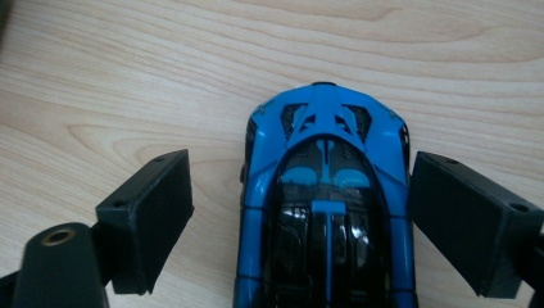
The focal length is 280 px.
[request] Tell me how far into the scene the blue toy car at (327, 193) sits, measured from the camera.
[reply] It's about 8.6cm away.
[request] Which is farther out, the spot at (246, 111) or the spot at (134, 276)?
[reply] I'd go with the spot at (246, 111).
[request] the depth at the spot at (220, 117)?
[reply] Maybe 14.9cm.
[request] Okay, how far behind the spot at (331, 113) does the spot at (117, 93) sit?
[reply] The spot at (117, 93) is farther by 4.3cm.
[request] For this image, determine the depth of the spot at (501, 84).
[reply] 14.2cm or so.
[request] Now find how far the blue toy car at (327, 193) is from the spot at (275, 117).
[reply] 4.6cm
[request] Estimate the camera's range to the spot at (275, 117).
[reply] Its depth is about 11.9cm.
